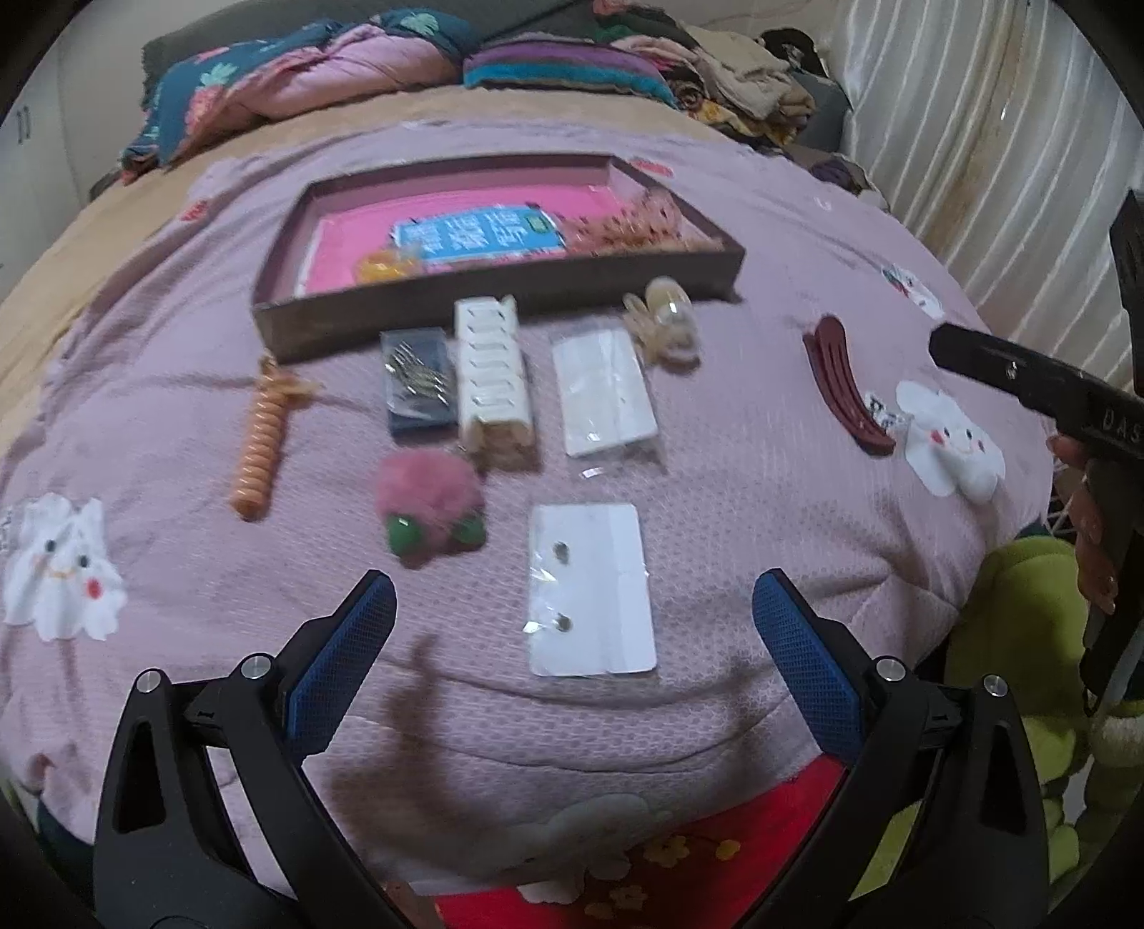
**How much is the width of the white comb clip?
A: 52 millimeters
B: 27 millimeters
C: 99 millimeters
D: 14 millimeters**
B

**Which of the two, the shallow purple tray or the pink pompom, is further from the camera?
A: the shallow purple tray
B: the pink pompom**
A

